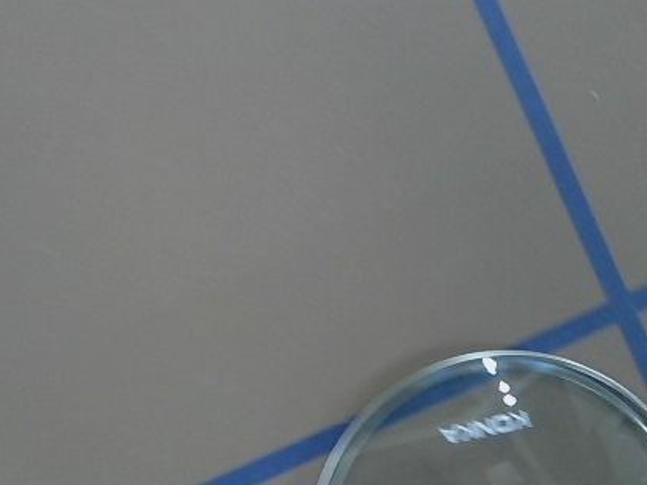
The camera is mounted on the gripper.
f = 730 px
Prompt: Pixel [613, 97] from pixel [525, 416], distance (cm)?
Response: 14.6cm

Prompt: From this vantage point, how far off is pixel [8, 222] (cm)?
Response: 30.2cm

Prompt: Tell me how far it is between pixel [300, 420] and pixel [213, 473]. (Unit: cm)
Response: 4.3cm

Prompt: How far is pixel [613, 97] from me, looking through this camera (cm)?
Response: 33.1cm

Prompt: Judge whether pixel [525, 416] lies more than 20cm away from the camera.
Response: Yes

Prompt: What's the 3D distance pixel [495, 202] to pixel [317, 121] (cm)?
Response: 8.6cm

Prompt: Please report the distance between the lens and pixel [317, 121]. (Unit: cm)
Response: 31.7cm

